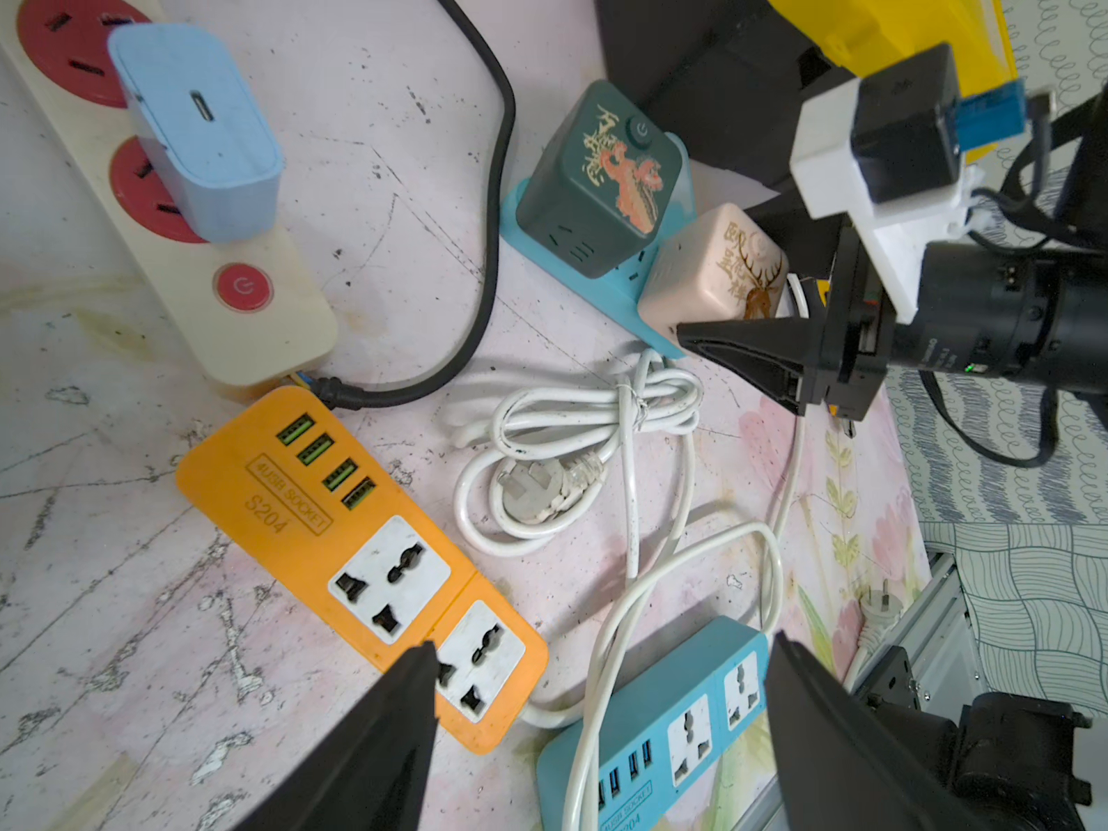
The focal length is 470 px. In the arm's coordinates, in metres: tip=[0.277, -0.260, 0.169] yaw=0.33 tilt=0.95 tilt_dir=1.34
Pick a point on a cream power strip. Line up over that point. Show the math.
Cream power strip: pixel (239, 294)
Going straight down, the gripper lands at: (423, 614)
Error right in the image ~ -0.079 m
Error up in the image ~ 0.105 m
Image right, in the arm's axes = (cos(yaw), sin(yaw)) = (cos(0.33), sin(0.33)) = (0.946, 0.324)
Image up, in the arm's axes = (-sin(yaw), cos(yaw)) = (-0.324, 0.946)
Move = error right * image right + error up * image up = -0.079 * (0.946, 0.324) + 0.105 * (-0.324, 0.946) = (-0.109, 0.074) m
Target = tip + move = (0.277, -0.260) + (-0.109, 0.074) = (0.168, -0.186) m
Length of the move = sqrt((-0.109)**2 + 0.074**2) = 0.132 m
Lined up before moving (within 0.02 m)? 0.132 >= 0.02, so no
